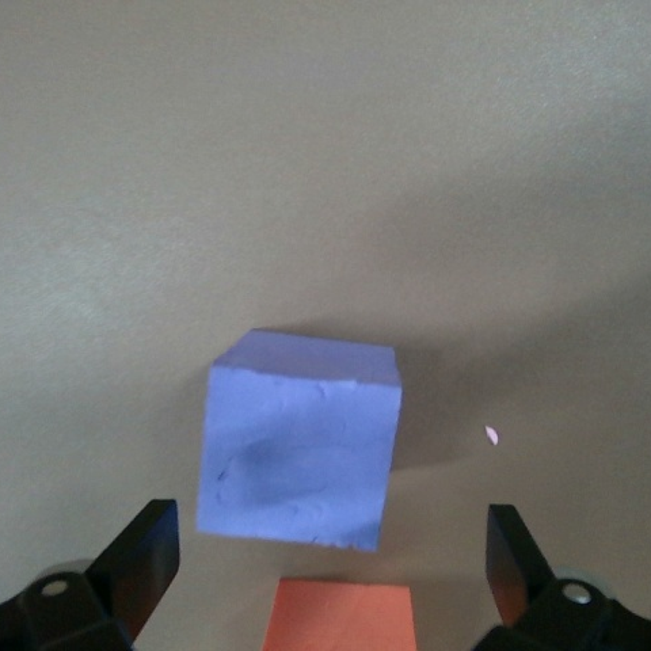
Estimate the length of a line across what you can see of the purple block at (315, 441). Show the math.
True size ≈ 6.0 cm
Opposite edges: (205, 428), (392, 451)
Apparent size = sqrt((392 - 205)^2 + (451 - 428)^2) = 188 px
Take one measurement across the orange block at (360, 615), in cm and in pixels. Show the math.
True size ≈ 6.1 cm
Opposite edges: (271, 615), (411, 615)
Apparent size = 411 - 271 = 140 px
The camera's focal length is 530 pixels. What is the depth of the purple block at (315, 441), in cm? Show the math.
Distance from the camera = focal length * true size / apparent size = 530 * 6.0 / 188 = 16.9 cm
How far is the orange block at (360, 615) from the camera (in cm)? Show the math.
Distance from the camera = focal length * true size / apparent size = 530 * 6.1 / 140 = 23.1 cm
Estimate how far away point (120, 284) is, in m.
0.219
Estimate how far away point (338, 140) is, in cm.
20.9
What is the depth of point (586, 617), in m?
0.097
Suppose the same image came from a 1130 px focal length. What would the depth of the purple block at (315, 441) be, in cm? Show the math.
Distance from the camera = focal length * true size / apparent size = 1130 * 6.0 / 188 = 36.1 cm
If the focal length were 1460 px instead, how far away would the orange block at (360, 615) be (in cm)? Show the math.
Distance from the camera = focal length * true size / apparent size = 1460 * 6.1 / 140 = 63.6 cm
